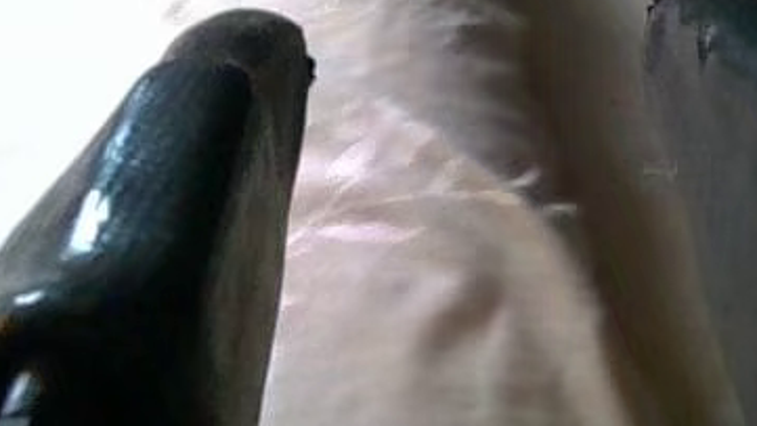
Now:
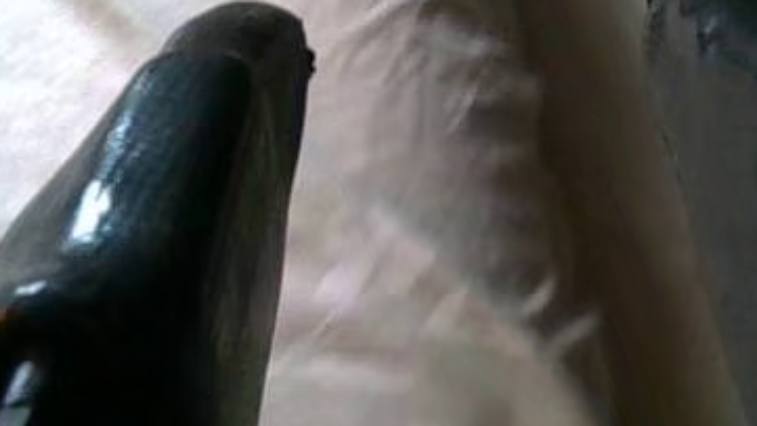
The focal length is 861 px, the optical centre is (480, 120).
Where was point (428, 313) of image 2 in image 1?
[430, 176]
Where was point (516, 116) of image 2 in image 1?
[502, 39]
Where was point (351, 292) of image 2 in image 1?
[363, 165]
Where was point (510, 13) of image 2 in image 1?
out of view
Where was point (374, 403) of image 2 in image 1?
[386, 249]
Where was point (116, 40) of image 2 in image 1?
out of view
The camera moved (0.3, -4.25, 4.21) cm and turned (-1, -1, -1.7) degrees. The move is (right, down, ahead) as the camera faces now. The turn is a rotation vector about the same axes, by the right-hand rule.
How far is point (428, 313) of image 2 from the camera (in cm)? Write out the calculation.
Match in image 1: (430, 176)
Lens distortion: small
Corrected for the turn = (430, 176) rotated by (1, 1, 1.7) degrees = (444, 160)
Shift in y = 160 − 313 = -153 px
Pixels from centre = 160 − 120 = 40 px
Depth = (focal length × move down − pixels from centre × move ahead) / shift = (861 × (-4.25) − 40 × 4.21) / (-153) = (-3659.25 − 168.4) / (-153) = -3827.65 / (-153) = 25.0 cm
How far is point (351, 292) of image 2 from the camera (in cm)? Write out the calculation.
Match in image 1: (363, 165)
Lens distortion: small
Corrected for the turn = (363, 165) rotated by (1, 1, 1.7) degrees = (377, 147)
Shift in y = 147 − 292 = -145 px
Pixels from centre = 147 − 120 = 27 px
Depth = (focal length × move down − pixels from centre × move ahead) / shift = (861 × (-4.25) − 27 × 4.21) / (-145) = (-3659.25 − 113.67) / (-145) = -3772.92 / (-145) = 26.0 cm
